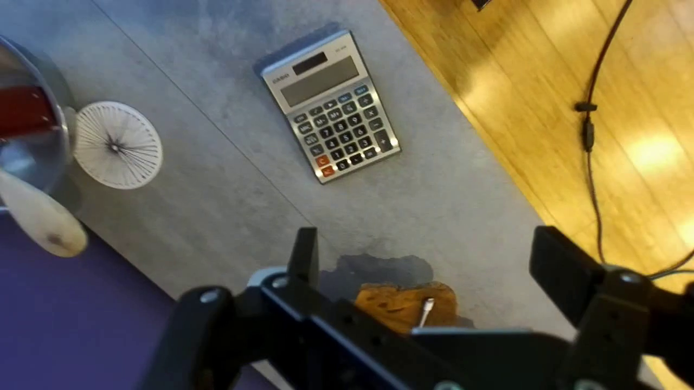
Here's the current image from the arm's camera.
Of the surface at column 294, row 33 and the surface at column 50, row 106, the surface at column 50, row 106 is higher.
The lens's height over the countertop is 0.455 meters.
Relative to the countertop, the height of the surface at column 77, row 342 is 0.120 meters.
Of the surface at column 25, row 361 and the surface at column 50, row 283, the surface at column 25, row 361 is higher.
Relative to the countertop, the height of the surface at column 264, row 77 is 0.016 meters.
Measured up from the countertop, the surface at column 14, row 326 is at 0.143 meters.
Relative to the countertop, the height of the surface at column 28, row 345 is 0.151 meters.
